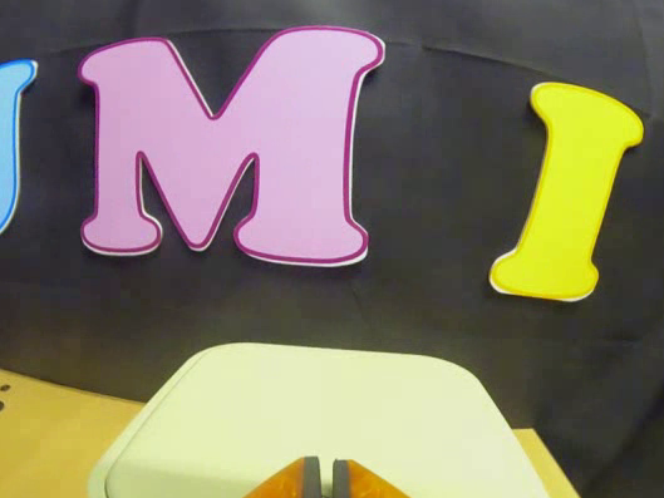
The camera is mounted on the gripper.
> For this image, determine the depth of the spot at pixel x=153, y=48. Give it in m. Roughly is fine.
approximately 0.36 metres
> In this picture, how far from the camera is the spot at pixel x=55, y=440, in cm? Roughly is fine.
approximately 44 centimetres
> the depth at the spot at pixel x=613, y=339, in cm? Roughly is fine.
approximately 45 centimetres
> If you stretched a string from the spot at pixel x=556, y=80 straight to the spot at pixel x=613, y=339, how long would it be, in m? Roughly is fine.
approximately 0.39 metres
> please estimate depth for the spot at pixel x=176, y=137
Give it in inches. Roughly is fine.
approximately 15 inches
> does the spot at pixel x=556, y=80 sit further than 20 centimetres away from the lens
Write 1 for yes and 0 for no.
1
